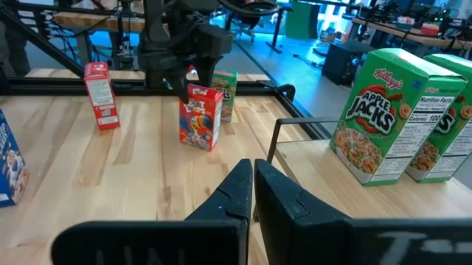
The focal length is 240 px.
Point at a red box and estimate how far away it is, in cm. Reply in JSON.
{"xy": [97, 79], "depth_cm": 45.5}
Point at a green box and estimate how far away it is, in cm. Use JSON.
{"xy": [405, 92], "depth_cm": 20.3}
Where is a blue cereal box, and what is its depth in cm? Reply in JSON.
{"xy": [15, 174], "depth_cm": 34.3}
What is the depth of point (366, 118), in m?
0.244
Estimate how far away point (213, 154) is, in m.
0.493
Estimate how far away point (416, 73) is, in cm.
19.5
